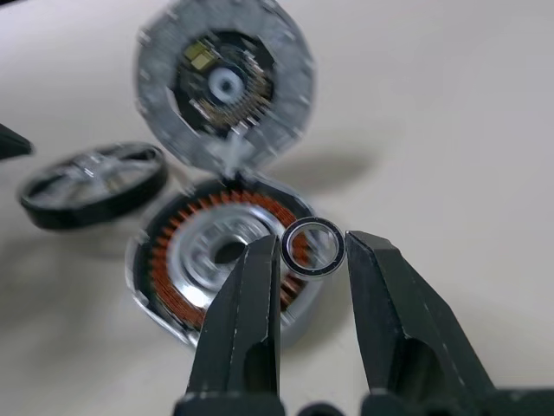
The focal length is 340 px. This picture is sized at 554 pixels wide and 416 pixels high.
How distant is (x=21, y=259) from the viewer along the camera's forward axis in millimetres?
199

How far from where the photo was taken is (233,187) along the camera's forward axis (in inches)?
7.42

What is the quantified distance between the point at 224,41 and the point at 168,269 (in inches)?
4.49

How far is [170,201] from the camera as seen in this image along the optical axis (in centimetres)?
18.3

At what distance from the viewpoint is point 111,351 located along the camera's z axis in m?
0.16

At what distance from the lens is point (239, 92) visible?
0.18 meters

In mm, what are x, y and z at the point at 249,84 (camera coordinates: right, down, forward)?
(-12, -64, 175)

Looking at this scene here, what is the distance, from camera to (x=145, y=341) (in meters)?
0.17

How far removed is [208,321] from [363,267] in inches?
1.65

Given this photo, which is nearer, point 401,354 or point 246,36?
point 401,354

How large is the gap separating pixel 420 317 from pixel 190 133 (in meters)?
0.15

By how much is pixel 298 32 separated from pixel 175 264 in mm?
128

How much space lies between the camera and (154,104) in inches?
6.81

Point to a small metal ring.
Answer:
(313, 222)

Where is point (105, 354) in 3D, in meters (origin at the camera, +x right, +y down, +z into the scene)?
(-0.081, 0.070, 0.162)

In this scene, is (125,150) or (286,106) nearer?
(286,106)

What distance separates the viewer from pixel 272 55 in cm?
16.9

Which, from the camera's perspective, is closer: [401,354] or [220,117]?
[401,354]
